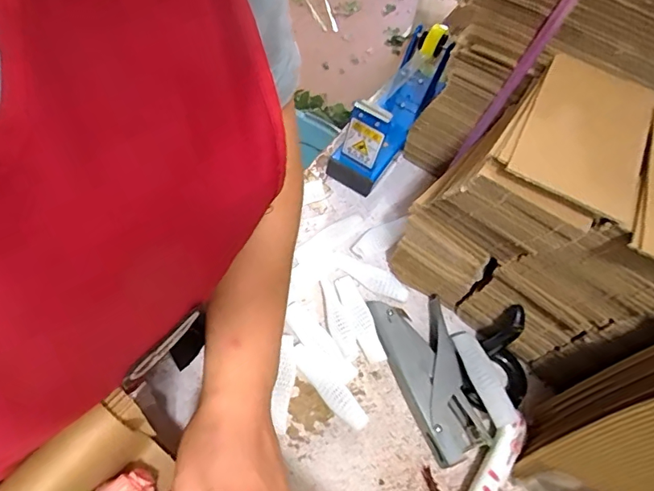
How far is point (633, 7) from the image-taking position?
35.7cm

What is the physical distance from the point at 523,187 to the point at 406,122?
0.308m

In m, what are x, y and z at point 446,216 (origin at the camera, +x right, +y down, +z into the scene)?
(0.099, -0.025, 0.408)

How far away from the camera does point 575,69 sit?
0.386m

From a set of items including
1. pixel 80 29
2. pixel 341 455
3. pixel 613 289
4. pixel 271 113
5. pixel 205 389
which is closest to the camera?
pixel 80 29

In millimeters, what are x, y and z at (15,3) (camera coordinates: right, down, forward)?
(-80, -63, 107)

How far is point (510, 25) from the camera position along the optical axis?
0.416 meters

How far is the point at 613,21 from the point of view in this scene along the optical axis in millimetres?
374

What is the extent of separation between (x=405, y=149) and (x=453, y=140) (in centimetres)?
7.2

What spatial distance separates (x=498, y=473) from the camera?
0.420 m

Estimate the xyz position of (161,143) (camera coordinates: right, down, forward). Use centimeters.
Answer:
(-5.5, -3.4, 14.5)

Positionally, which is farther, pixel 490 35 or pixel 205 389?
pixel 490 35

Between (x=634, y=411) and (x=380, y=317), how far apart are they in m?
0.201

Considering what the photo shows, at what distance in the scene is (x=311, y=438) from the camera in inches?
16.61

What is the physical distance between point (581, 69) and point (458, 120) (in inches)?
5.41

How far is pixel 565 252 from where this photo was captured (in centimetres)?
36.4

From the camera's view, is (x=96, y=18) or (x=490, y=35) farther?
(x=490, y=35)

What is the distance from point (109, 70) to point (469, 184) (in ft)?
0.907

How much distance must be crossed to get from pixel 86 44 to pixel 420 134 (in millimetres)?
472

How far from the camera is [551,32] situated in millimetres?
397

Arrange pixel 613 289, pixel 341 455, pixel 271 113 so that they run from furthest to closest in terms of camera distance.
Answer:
pixel 341 455, pixel 613 289, pixel 271 113

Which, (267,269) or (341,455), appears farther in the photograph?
(341,455)

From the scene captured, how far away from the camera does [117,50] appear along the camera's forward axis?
0.427 feet
